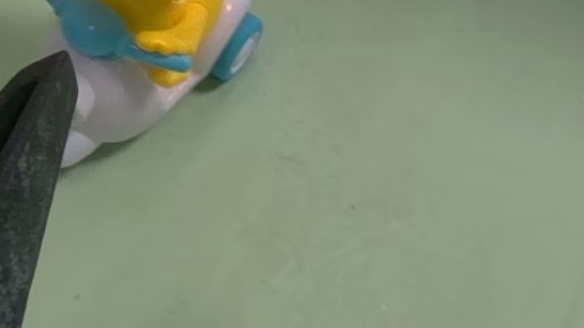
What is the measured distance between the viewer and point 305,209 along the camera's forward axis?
0.231m

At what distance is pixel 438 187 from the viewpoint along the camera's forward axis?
9.72 inches

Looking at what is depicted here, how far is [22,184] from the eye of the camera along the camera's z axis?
3.75 inches

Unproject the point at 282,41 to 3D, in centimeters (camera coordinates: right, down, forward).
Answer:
(-0.4, -4.7, 26.1)

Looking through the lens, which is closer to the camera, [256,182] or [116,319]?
[116,319]

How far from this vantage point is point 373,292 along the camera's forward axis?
22.4 cm

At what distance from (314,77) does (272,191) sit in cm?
5.1

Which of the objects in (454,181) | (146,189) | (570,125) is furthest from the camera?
(570,125)

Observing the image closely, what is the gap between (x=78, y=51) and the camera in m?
0.186

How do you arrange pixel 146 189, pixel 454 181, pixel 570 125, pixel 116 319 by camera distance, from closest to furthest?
pixel 116 319
pixel 146 189
pixel 454 181
pixel 570 125

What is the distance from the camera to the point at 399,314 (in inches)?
8.75

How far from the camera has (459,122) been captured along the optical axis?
26.3cm

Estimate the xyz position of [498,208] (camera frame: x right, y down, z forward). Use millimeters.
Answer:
(73, 16, 248)

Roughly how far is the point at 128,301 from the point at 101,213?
1.15 inches

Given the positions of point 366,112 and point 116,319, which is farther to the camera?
point 366,112

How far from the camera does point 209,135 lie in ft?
0.773

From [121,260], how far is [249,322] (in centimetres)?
4.3

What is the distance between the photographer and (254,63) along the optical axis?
0.254 m

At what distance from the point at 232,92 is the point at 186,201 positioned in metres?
0.046

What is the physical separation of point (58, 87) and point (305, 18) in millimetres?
170

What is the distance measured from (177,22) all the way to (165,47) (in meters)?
0.012

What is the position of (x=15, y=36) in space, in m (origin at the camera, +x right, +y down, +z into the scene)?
(-0.097, -0.044, 0.236)
